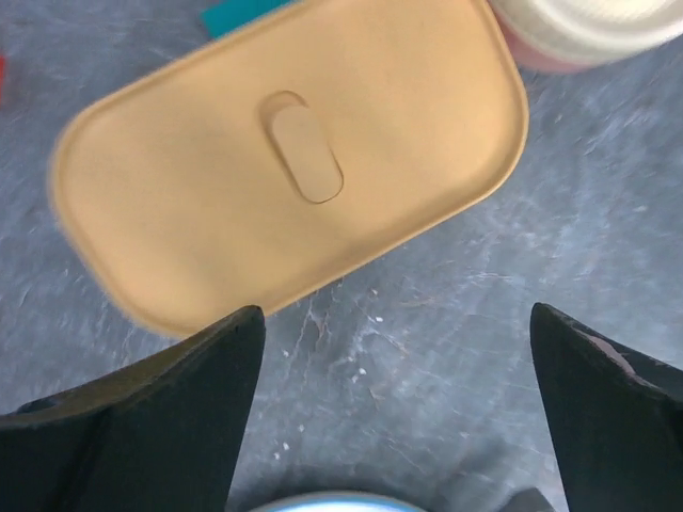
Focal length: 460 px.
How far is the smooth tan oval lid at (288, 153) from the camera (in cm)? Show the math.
Physical size ~ 19.2 cm
Edge pixels: (83, 258), (504, 44)
Size in pixels = sqrt((504 - 83)**2 + (258 - 44)**2) = 472 px
Depth = focal length * physical size / size in pixels = 460 * 19.2 / 472 = 18.7 cm
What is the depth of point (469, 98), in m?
0.195
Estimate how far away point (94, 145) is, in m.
0.175
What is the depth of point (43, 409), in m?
0.073
